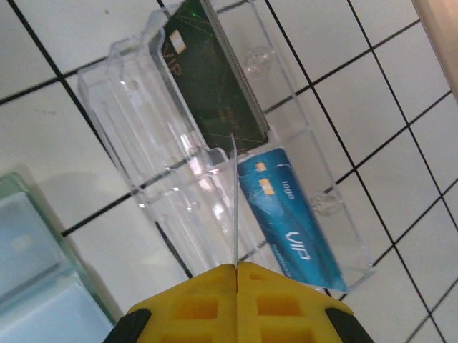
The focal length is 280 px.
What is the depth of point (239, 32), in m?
0.26
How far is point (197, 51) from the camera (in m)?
0.16
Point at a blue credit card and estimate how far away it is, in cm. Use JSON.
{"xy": [273, 191], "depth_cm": 17.6}
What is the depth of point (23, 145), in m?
0.20
